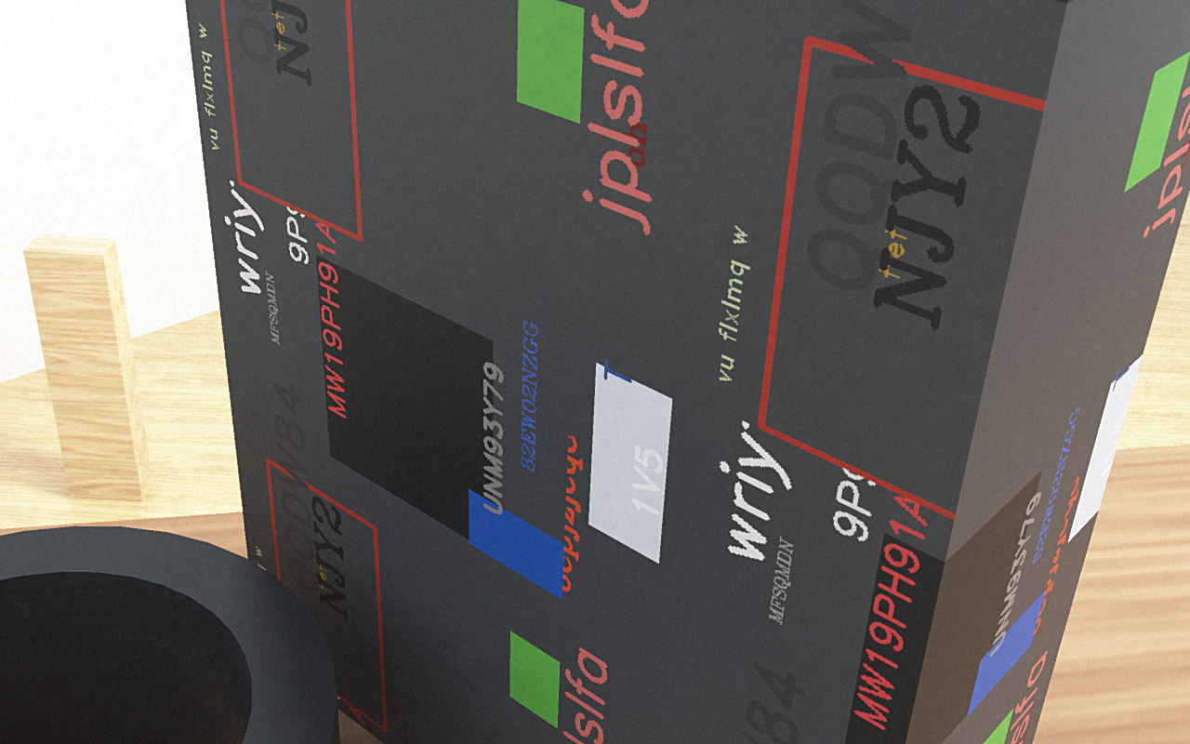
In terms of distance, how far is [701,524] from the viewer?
0.20m

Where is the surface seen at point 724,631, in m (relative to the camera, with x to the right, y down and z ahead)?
(0.019, 0.038, 0.203)

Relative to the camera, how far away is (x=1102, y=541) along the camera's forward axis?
35.7 cm

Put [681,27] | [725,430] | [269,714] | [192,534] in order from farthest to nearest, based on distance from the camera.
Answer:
[192,534], [269,714], [725,430], [681,27]

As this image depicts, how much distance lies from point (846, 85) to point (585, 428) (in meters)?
0.07

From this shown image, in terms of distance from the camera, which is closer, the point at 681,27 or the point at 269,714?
the point at 681,27

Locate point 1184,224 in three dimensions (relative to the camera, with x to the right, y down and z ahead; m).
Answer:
(1.750, -0.437, 4.105)

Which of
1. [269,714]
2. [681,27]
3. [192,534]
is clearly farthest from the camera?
[192,534]

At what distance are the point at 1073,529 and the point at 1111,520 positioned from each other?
0.16 metres

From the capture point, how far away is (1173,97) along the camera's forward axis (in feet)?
0.57

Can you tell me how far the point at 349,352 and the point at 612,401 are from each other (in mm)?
61

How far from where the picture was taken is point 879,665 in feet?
0.61

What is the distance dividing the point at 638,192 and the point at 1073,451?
0.242 ft

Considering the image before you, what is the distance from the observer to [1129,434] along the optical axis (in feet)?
10.19

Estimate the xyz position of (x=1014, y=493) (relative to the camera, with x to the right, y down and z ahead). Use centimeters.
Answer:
(5.6, 1.6, 18.4)

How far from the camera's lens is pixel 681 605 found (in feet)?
0.68

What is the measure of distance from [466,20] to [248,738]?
119 mm

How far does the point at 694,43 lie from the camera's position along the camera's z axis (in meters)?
0.17

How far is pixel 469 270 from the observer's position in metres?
0.21

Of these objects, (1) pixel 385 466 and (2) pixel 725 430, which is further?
(1) pixel 385 466

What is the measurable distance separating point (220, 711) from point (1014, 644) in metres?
0.15

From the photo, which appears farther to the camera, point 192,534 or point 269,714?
point 192,534

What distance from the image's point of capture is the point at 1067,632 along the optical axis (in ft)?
1.07
